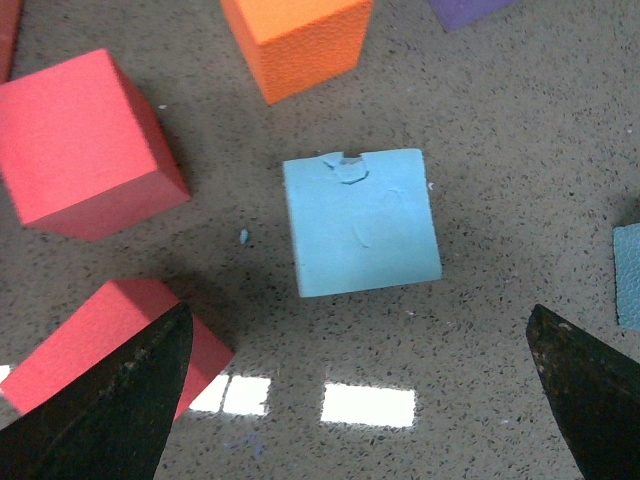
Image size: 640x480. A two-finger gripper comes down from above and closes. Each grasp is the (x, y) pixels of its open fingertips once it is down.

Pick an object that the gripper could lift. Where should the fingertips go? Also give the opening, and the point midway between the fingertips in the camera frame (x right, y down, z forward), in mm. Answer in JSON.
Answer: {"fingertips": [[264, 256], [433, 219]], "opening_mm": 88, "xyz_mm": [16, -4, 200]}

